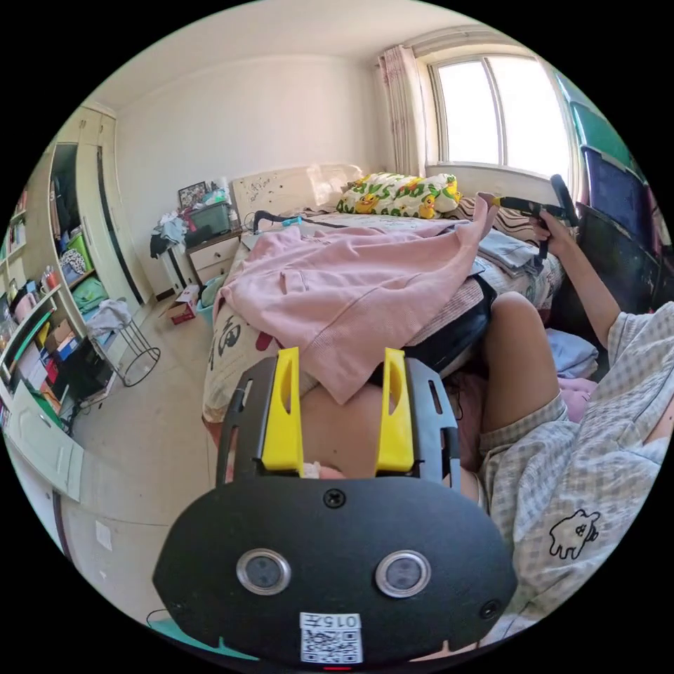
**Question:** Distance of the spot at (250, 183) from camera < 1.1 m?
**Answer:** nope

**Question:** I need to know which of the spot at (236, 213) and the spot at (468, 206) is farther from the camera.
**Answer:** the spot at (236, 213)

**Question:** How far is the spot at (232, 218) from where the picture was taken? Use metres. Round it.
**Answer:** 2.0 m

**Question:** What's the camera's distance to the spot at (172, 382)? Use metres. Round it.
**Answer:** 1.1 m

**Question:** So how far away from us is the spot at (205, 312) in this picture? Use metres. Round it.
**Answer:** 1.1 m

